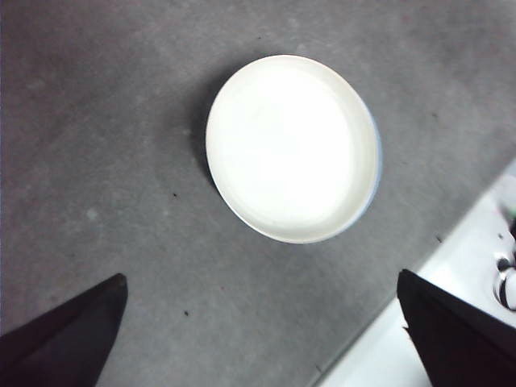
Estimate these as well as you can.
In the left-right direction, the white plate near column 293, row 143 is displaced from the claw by 3 cm to the right.
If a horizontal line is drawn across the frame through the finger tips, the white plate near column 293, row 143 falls above it.
